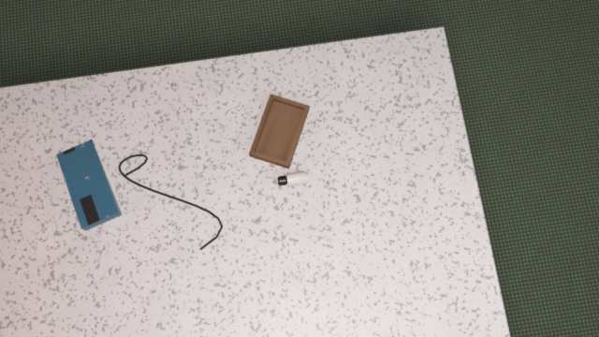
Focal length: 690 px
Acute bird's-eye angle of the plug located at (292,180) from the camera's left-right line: 8 degrees
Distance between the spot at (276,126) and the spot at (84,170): 29.3 centimetres
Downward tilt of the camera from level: 76 degrees
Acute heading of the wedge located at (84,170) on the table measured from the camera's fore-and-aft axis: 24 degrees
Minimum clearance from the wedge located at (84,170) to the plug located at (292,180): 23.4 centimetres
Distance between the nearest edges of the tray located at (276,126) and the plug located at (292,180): 0.9 centimetres
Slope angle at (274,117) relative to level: 0 degrees
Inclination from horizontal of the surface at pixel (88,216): 9 degrees
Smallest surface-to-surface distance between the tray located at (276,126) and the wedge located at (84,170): 20.6 centimetres
